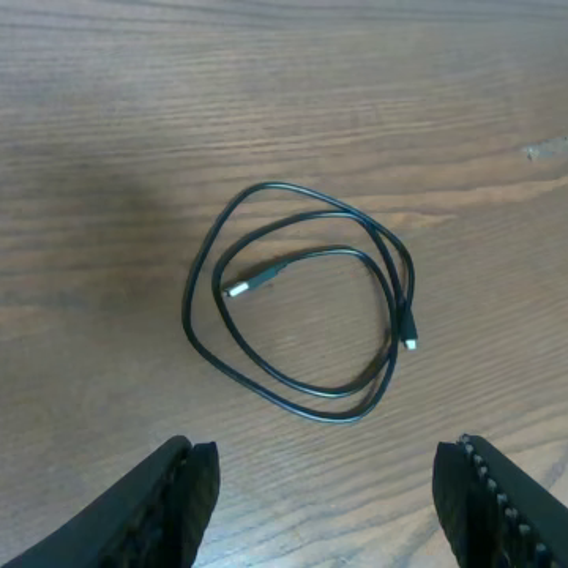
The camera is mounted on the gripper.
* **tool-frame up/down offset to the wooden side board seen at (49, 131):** Up by 18 mm
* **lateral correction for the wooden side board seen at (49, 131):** Left
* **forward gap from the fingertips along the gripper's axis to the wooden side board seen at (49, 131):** 256 mm
